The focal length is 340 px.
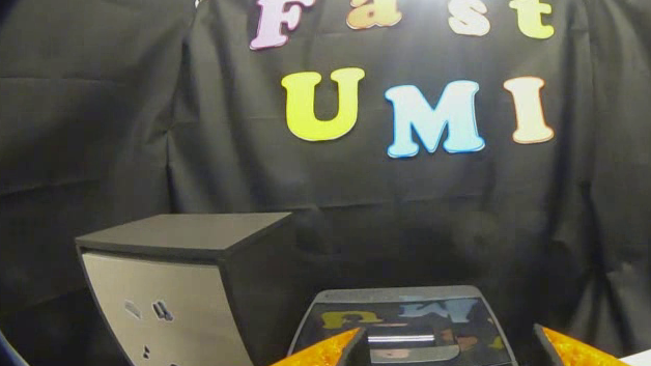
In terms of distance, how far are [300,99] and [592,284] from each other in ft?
4.625

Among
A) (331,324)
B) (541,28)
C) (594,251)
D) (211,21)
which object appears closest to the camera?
(331,324)

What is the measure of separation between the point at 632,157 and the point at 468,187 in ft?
1.951

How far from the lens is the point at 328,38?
4.306 feet

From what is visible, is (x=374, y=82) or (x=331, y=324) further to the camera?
(x=374, y=82)

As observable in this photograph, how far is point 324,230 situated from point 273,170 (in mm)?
325

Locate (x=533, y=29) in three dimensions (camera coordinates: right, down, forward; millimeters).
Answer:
(772, -757, 1071)

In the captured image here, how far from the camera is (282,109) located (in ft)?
4.349

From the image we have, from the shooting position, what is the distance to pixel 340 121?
127.3 cm

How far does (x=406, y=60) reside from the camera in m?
1.209

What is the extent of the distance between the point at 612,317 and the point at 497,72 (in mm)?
1153

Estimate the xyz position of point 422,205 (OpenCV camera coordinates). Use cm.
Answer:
(34.2, 9.3, 116.8)

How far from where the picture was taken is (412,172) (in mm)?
1184

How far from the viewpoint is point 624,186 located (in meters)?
0.772

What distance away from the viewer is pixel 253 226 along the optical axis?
0.609m

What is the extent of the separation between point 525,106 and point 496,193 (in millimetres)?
397

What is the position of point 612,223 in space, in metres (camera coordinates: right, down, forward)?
(0.919, 0.149, 0.811)

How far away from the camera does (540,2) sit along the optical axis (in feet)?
3.493

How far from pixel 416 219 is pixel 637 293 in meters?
0.829

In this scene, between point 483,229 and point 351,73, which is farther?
point 351,73

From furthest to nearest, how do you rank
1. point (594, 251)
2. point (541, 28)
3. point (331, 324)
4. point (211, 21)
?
1. point (211, 21)
2. point (541, 28)
3. point (594, 251)
4. point (331, 324)

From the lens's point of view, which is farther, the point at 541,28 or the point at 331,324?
the point at 541,28

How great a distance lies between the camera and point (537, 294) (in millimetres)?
1050
